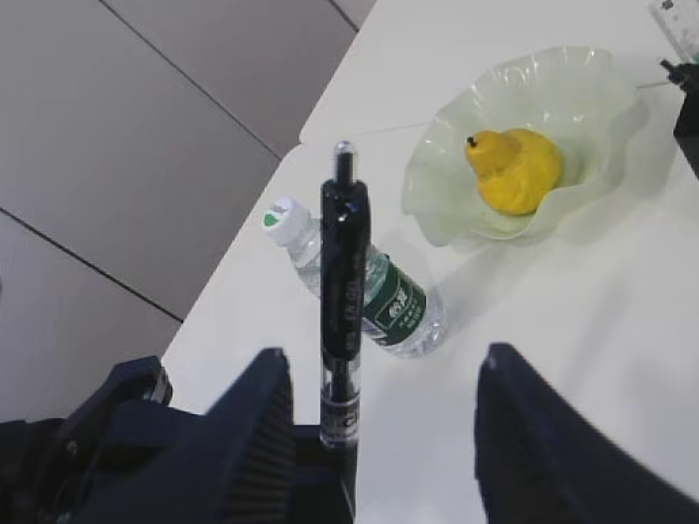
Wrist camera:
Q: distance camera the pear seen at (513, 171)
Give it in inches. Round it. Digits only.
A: 21
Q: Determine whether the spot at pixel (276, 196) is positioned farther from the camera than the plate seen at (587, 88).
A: Yes.
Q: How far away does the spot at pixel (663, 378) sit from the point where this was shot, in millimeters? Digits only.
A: 413
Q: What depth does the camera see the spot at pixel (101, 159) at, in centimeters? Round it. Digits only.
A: 113
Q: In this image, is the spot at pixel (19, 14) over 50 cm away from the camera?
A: Yes.
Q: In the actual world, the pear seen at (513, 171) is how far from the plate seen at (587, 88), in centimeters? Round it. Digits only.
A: 11
